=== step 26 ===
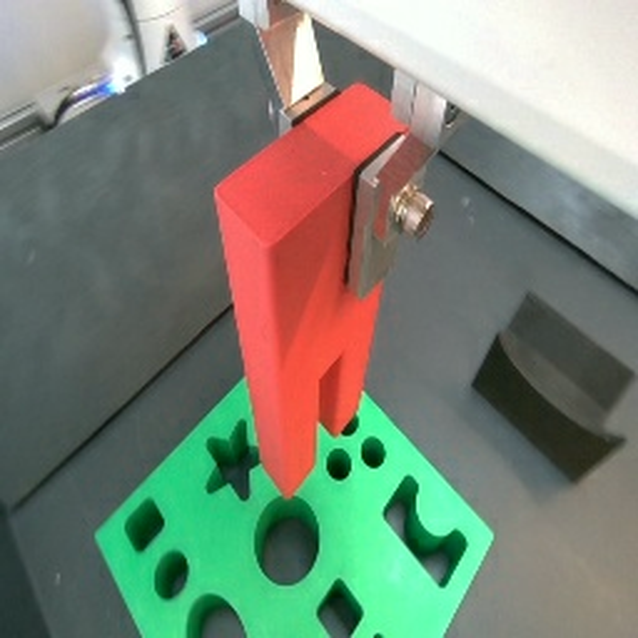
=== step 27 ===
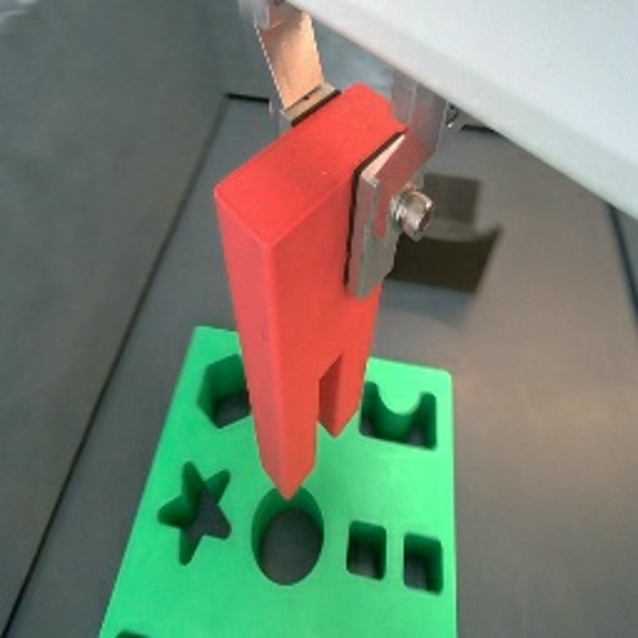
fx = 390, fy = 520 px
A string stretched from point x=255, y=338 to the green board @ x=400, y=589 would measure 19.7 cm.
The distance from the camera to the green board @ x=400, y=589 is 25.9 cm.
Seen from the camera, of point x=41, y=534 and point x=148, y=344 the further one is point x=148, y=344.
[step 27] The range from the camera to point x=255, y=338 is 13.5 cm.
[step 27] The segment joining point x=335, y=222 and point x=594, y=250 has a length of 46.9 cm.
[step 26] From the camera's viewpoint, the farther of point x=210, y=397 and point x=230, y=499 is point x=210, y=397.
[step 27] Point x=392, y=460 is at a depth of 29.9 cm.
